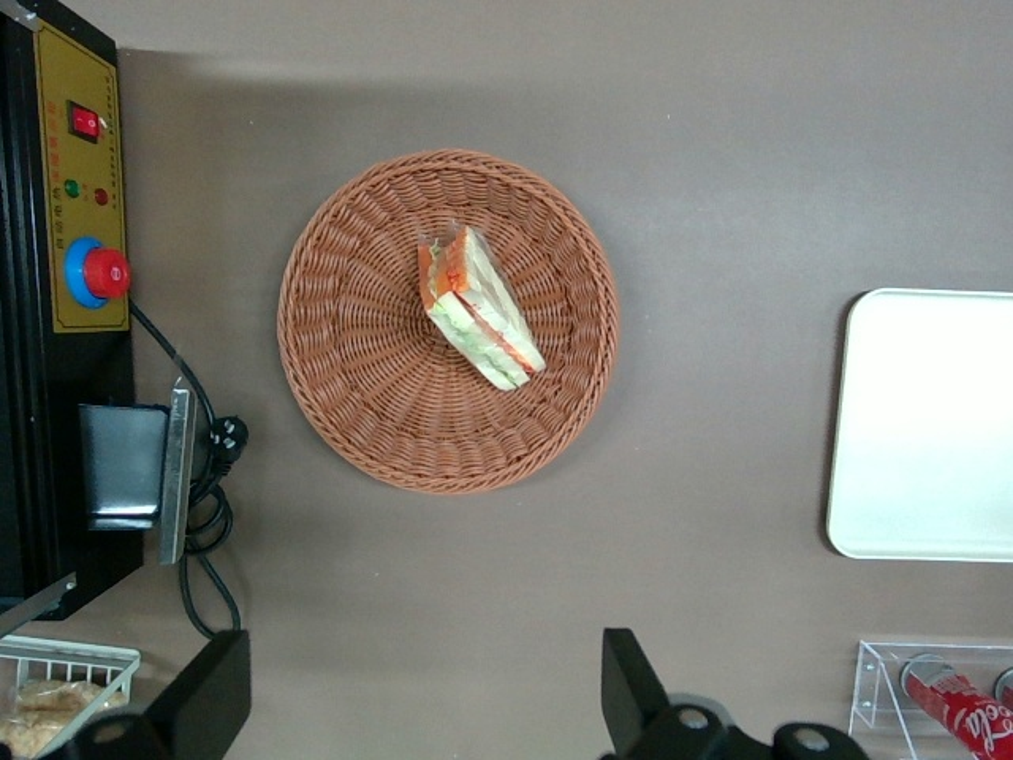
- Please state which is smaller in reality, the basket at (377,380) or the sandwich. Return JSON.
- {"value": "sandwich"}
- what move in the camera's directions, left/right, up/down and forward/back, gets the sandwich at (466,296) to where the basket at (377,380) is? Report lengths in inches. Positive means right and up and forward. Return JSON.
- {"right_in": -3.6, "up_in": -2.3, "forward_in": 4.8}
